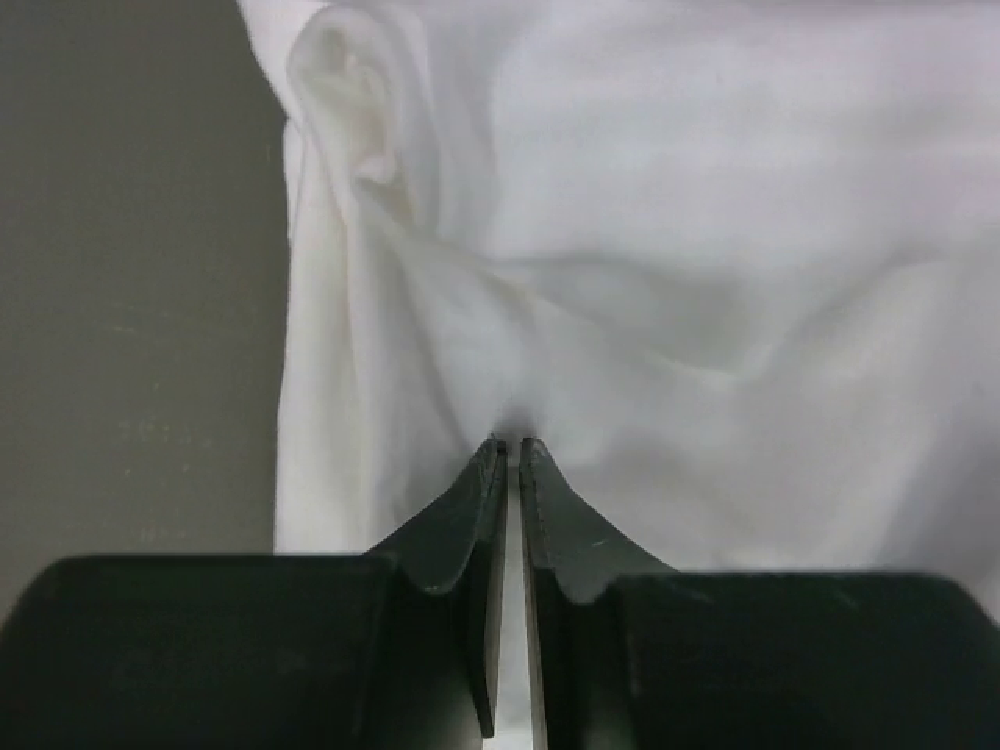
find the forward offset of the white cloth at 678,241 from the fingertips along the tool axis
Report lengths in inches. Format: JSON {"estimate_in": 1.6}
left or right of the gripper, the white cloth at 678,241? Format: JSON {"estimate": "right"}
